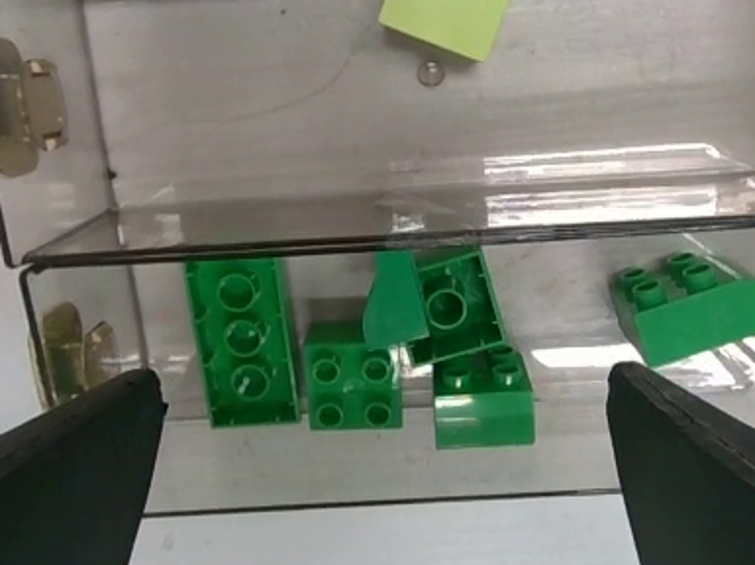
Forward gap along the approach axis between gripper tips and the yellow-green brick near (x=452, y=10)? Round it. 11 centimeters
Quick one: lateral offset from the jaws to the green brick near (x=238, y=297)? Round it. left 5 centimeters
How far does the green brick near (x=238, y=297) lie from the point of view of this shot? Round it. 26 centimeters
